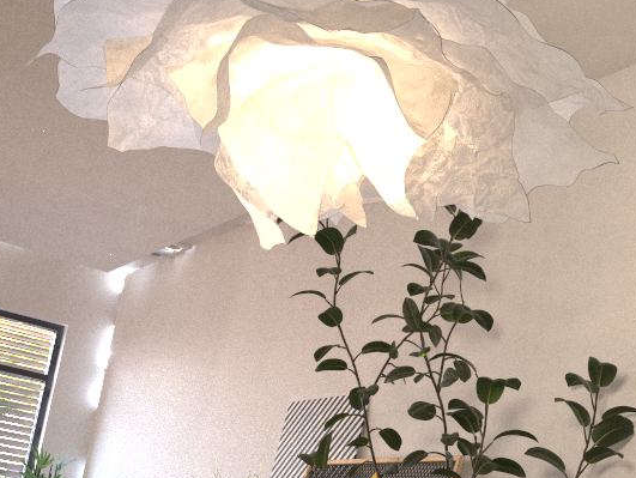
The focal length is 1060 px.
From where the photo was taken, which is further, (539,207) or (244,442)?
(244,442)

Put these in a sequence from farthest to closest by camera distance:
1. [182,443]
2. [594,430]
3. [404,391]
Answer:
[182,443]
[404,391]
[594,430]

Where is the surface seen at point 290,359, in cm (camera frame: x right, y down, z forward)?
(-19, 84, 732)

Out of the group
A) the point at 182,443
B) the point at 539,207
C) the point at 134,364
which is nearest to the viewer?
the point at 539,207

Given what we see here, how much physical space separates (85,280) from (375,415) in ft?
16.4

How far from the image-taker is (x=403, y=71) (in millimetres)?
1786

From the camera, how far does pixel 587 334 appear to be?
194 inches

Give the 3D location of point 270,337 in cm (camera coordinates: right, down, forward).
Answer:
(-34, 71, 768)

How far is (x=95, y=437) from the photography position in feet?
33.1

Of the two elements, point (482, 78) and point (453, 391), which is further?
point (453, 391)

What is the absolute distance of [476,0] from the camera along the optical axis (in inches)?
65.4

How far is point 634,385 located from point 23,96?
4017mm

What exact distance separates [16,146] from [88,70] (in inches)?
217

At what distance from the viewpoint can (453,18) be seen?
1.88 m

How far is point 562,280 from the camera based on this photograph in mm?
5184

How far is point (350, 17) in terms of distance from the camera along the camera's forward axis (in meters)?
1.60

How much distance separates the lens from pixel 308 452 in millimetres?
6669

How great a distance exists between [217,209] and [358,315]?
1.73 meters

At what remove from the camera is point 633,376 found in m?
4.59

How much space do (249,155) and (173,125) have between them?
1.58 ft

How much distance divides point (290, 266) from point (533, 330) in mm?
2799

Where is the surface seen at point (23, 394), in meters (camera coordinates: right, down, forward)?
(-2.75, 1.47, 10.13)

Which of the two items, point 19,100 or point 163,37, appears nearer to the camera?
point 163,37
